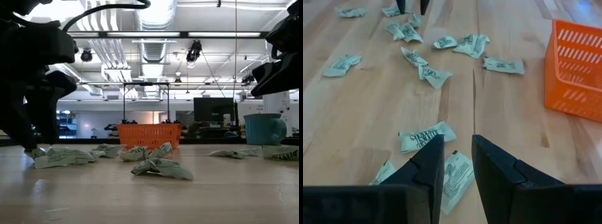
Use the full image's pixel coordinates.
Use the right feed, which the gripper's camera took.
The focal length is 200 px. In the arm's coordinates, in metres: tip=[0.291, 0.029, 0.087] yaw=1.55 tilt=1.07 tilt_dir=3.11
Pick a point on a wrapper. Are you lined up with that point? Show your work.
Wrapper: pixel (457, 177)
Going straight down, the gripper lands at: (453, 202)
Offset right in the image: about 0.004 m
Offset up in the image: about 0.023 m
Image right, in the arm's axes = (cos(yaw), sin(yaw)) = (cos(1.55), sin(1.55)) = (0.021, 1.000)
Image up, in the arm's axes = (-sin(yaw), cos(yaw)) = (-1.000, 0.021)
Move = offset right * image right + offset up * image up = 0.004 * (0.021, 1.000) + 0.023 * (-1.000, 0.021) = (-0.023, 0.004) m
New position = tip + move = (0.291, 0.029) + (-0.023, 0.004) = (0.268, 0.033) m
Distance to move = sqrt((-0.023)^2 + 0.004^2) = 0.023 m
Lined up (within 0.02 m)? 0.023 >= 0.02, so no
